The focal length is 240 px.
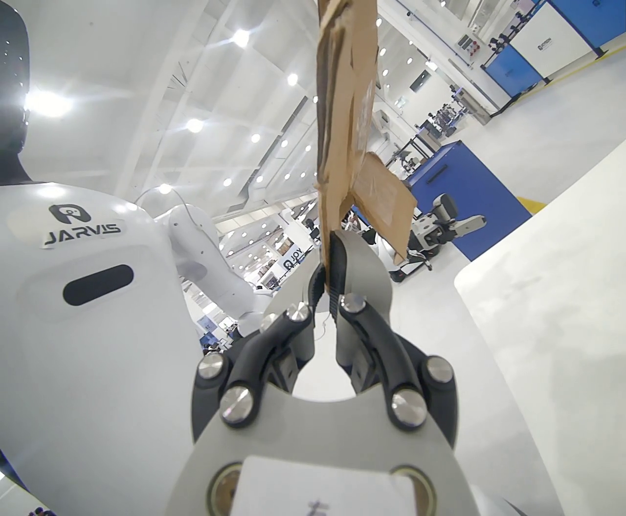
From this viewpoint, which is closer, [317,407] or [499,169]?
[317,407]

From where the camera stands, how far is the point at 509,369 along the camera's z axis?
335 mm

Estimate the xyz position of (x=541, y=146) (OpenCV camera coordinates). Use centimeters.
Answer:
(231.6, -102.4, 238.0)

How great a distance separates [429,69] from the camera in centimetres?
529.5

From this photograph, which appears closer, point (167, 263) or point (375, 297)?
point (375, 297)

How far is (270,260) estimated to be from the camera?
575.2 centimetres

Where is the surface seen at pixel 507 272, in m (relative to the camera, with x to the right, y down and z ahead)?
(0.395, 0.062, 0.490)

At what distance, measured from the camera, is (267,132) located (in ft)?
16.847

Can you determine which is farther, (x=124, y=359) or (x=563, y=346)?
(x=563, y=346)

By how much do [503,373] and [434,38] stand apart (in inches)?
227.91

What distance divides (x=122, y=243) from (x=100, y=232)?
23 millimetres

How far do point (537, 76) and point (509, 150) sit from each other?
227.7 centimetres

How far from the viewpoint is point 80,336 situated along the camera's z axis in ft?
0.629

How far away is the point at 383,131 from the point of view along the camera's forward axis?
5.734 m

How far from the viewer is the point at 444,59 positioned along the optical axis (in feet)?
14.052

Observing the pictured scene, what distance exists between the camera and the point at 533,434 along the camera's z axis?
24.9cm

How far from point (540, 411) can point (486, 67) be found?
6.360m

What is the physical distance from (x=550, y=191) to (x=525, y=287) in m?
1.912

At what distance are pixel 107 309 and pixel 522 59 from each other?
608.2 cm

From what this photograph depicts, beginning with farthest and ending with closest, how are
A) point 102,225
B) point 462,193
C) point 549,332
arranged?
1. point 462,193
2. point 549,332
3. point 102,225

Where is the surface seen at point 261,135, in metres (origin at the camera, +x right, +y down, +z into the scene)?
(-1.287, -2.391, 5.090)

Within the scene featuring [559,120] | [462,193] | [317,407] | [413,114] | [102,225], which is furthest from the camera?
[413,114]

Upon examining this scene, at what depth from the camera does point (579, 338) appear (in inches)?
11.36
